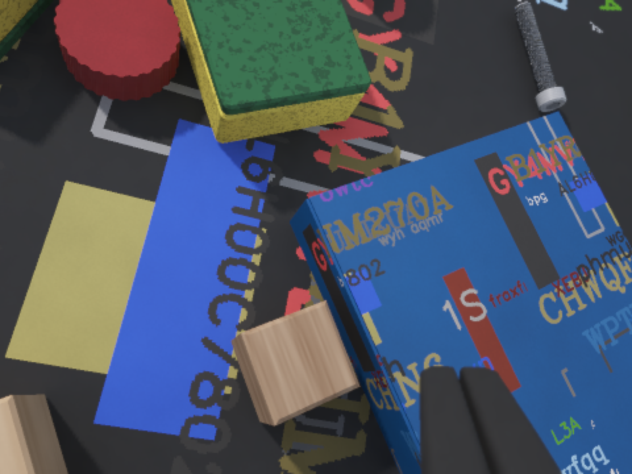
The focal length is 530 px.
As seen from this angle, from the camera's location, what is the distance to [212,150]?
0.198 metres

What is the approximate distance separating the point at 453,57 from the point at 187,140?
0.128 meters

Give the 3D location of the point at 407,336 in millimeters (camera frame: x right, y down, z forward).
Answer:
(30, 32, 171)

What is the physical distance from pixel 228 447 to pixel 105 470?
36mm

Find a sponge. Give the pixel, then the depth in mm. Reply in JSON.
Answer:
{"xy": [273, 63], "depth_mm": 182}

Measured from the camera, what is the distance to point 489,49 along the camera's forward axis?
249 mm

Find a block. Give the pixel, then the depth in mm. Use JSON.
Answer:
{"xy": [294, 364], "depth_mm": 156}

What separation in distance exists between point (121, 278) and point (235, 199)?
4.7 cm

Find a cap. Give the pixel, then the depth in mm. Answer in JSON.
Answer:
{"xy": [119, 45], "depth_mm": 182}

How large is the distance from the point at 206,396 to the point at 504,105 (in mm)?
180

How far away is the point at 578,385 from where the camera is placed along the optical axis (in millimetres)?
183

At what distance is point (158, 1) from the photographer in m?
0.191

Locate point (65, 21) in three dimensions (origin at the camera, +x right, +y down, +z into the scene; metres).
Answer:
(-0.083, -0.071, 0.179)

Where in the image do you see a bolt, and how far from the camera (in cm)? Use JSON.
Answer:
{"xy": [539, 61], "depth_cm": 24.4}

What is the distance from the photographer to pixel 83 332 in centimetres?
17.0

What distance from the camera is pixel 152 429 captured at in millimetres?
167

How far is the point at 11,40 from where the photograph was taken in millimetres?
185

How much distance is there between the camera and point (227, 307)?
0.184m

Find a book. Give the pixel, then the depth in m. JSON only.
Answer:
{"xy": [511, 303], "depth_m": 0.185}
